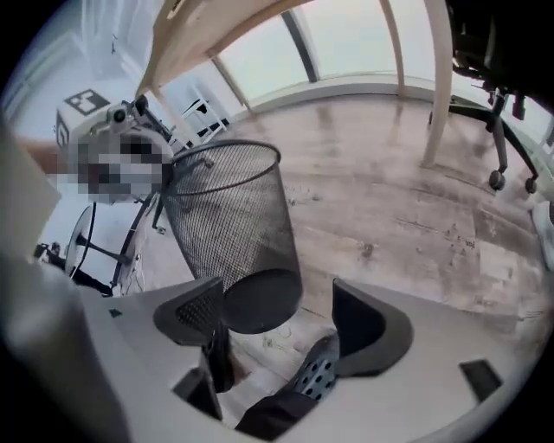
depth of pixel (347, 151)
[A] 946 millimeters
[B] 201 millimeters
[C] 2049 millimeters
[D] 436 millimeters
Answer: D
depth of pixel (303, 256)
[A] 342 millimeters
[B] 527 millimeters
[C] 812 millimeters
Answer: A
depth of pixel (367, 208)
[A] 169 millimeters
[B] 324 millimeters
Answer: B
